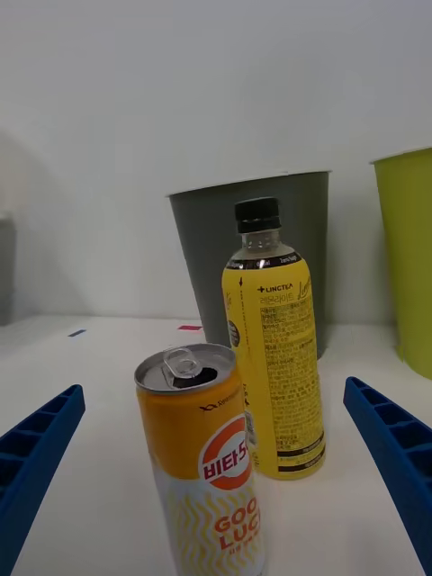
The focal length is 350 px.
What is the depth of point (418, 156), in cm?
29.7
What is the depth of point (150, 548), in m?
0.229
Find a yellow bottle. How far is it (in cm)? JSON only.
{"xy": [273, 355], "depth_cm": 23.7}
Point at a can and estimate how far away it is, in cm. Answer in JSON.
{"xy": [202, 449], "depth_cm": 15.8}
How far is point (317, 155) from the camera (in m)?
0.499
